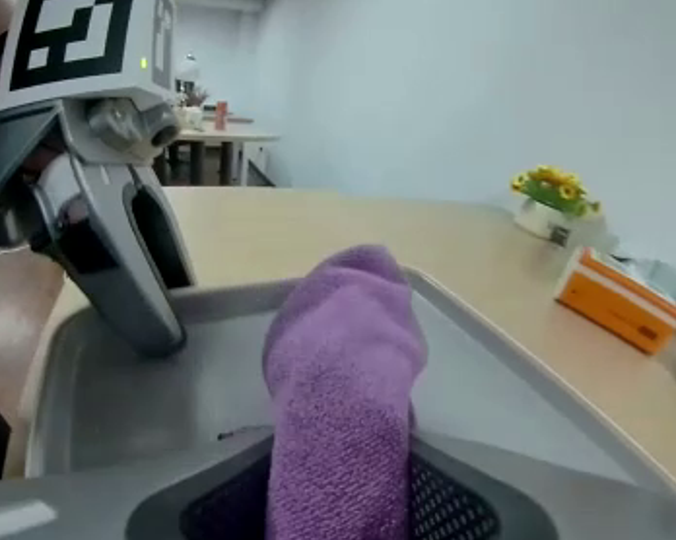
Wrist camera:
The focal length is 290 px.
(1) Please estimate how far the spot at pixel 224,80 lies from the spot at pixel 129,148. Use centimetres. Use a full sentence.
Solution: The Euclidean distance from the spot at pixel 224,80 to the spot at pixel 129,148 measures 473.4 centimetres.
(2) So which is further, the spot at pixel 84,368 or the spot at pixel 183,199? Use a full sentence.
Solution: Of the spot at pixel 84,368 and the spot at pixel 183,199, the more distant from the viewpoint is the spot at pixel 183,199.
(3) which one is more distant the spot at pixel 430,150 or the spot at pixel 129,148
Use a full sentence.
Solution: From the camera's viewpoint, the farther of the spot at pixel 430,150 and the spot at pixel 129,148 is the spot at pixel 430,150.
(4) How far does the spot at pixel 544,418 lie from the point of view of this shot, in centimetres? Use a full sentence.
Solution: From the viewpoint of this photo, the spot at pixel 544,418 is 14.6 centimetres away.
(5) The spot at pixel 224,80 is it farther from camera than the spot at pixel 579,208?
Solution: yes
